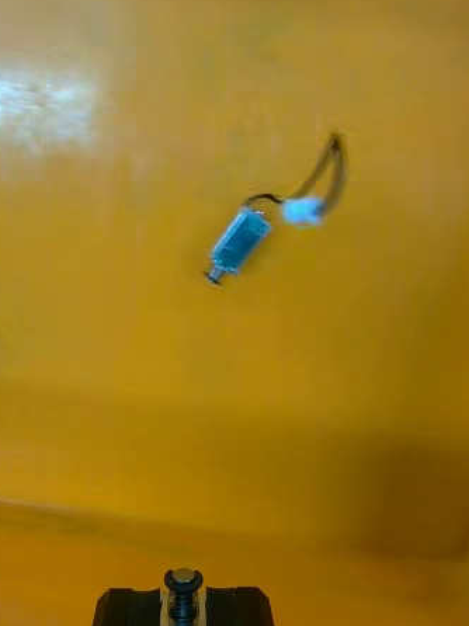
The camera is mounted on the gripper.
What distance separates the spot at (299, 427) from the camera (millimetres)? approximately 218 millimetres
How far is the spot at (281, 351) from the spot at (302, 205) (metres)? approximately 0.054 metres
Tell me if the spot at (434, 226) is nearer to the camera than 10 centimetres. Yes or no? no
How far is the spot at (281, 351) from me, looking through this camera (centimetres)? approximately 21.0 centimetres
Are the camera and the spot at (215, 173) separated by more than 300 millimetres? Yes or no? no
